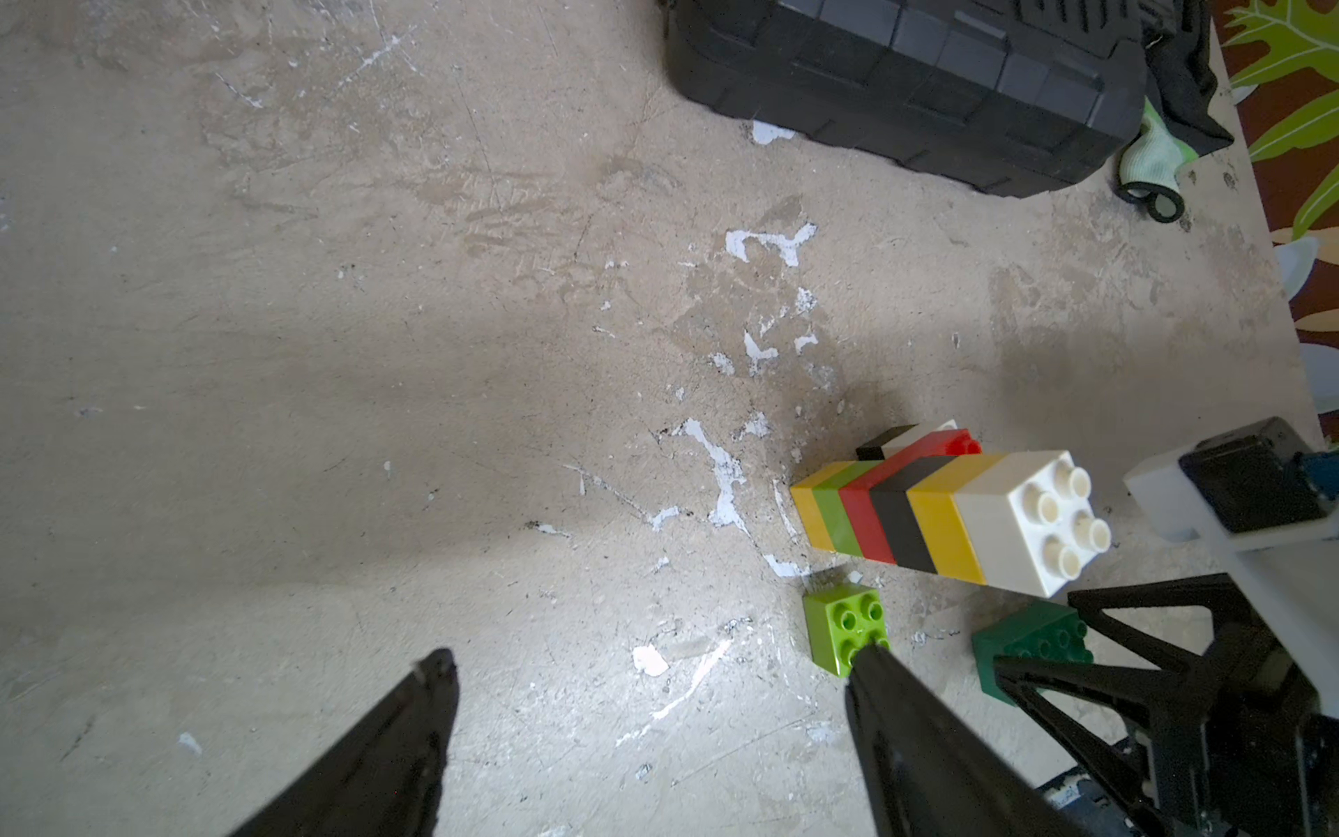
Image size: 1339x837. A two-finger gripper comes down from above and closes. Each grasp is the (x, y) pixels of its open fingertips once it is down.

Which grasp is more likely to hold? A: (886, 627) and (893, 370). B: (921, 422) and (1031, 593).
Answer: B

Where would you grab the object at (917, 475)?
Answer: [[971, 644], [986, 403]]

